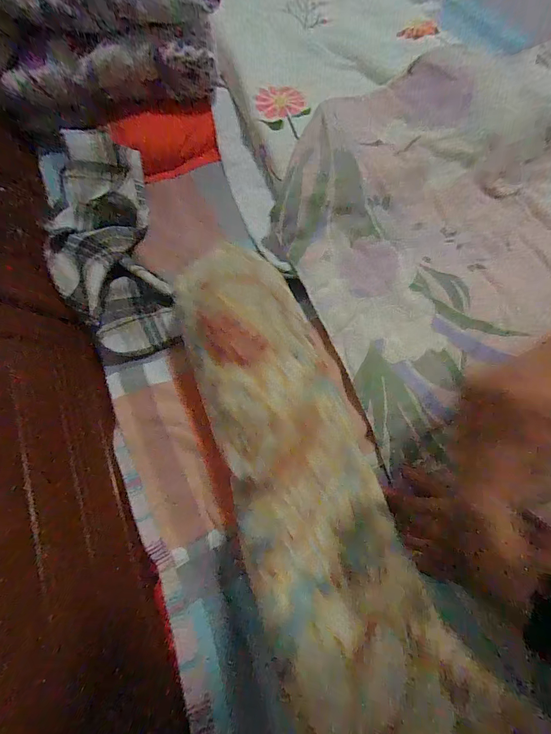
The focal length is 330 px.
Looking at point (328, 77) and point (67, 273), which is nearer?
point (67, 273)

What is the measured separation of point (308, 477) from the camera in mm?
281

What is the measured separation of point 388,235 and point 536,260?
0.193 meters

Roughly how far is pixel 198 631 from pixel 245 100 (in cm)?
73.8

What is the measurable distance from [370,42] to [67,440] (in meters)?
0.864

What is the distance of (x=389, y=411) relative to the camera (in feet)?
1.279

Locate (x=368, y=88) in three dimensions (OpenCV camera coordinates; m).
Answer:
(0.168, -0.505, 0.600)

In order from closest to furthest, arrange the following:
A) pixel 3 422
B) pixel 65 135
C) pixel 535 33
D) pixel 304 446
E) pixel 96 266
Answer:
pixel 304 446 → pixel 3 422 → pixel 96 266 → pixel 65 135 → pixel 535 33

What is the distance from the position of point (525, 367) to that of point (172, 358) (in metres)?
0.433

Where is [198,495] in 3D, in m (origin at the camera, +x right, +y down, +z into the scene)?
(-0.089, 0.147, 0.381)

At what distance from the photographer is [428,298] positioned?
434 mm

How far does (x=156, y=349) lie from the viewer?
0.442 meters

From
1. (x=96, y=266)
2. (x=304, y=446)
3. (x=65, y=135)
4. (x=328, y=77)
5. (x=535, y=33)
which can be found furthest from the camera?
(x=535, y=33)

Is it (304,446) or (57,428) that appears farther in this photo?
(57,428)

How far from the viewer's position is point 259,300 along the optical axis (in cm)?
35.7

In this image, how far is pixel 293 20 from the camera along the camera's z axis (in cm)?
62.6

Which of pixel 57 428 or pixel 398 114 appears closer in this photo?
pixel 57 428

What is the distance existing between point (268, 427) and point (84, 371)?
0.869ft

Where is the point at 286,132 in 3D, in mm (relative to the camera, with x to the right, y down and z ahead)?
(18, -375, 529)

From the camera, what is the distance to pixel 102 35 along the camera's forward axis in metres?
0.463

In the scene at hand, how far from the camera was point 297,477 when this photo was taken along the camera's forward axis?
280mm

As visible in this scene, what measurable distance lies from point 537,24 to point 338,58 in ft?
1.685

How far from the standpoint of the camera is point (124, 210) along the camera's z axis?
0.480 metres
